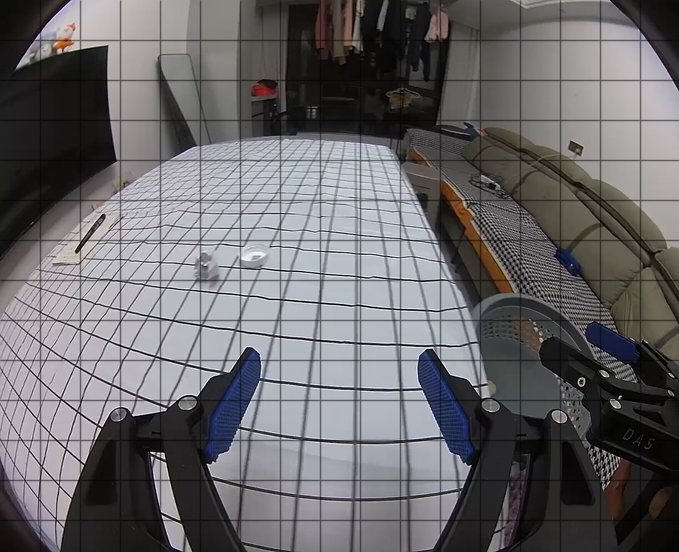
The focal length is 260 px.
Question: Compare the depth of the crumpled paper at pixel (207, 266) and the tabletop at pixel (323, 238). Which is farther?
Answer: The tabletop

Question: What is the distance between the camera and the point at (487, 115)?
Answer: Roughly 2.447 meters

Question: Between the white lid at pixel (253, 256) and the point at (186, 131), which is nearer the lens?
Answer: The white lid at pixel (253, 256)

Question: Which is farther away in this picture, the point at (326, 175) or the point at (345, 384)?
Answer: The point at (326, 175)

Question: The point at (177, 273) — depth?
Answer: Roughly 0.294 meters

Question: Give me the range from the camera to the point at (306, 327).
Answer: Roughly 0.250 meters

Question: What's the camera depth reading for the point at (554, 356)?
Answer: Roughly 0.107 meters

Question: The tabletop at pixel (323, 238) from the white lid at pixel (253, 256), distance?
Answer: Roughly 0.101 meters

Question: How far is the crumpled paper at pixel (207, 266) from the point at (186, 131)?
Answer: Roughly 2.298 meters

